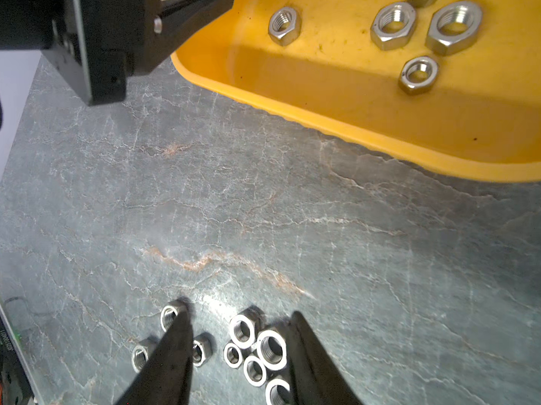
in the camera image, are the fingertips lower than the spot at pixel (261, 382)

no

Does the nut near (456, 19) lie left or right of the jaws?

right

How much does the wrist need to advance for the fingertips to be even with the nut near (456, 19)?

about 11.3 cm

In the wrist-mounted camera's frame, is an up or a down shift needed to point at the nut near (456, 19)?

up

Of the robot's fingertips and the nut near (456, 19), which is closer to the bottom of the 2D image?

the robot's fingertips

